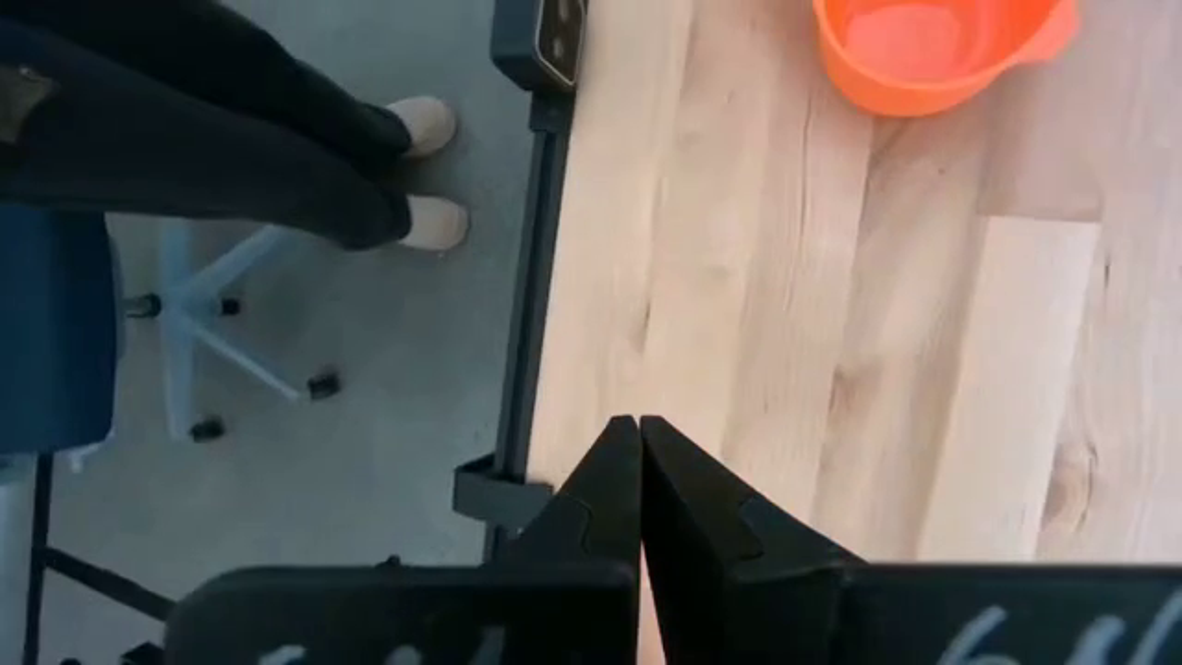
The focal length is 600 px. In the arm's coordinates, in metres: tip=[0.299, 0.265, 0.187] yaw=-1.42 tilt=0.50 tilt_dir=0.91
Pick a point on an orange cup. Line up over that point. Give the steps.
Orange cup: pixel (913, 52)
Spot straight below the gripper: (747, 370)
Error right in the image: about 0.073 m
Error up in the image: about 0.145 m
Image right, in the arm's axes = (cos(yaw), sin(yaw)) = (cos(-1.42), sin(-1.42)) = (0.150, -0.989)
Image up, in the arm's axes = (-sin(yaw), cos(yaw)) = (0.989, 0.150)
Move = error right * image right + error up * image up = 0.073 * (0.150, -0.989) + 0.145 * (0.989, 0.150) = (0.154, -0.050) m
Goal = tip + move = (0.299, 0.265) + (0.154, -0.050) = (0.453, 0.215) m
Distance to move = sqrt(0.154^2 + (-0.050)^2) = 0.162 m
Lined up before the move (within 0.02 m)? 0.162 >= 0.02, so no
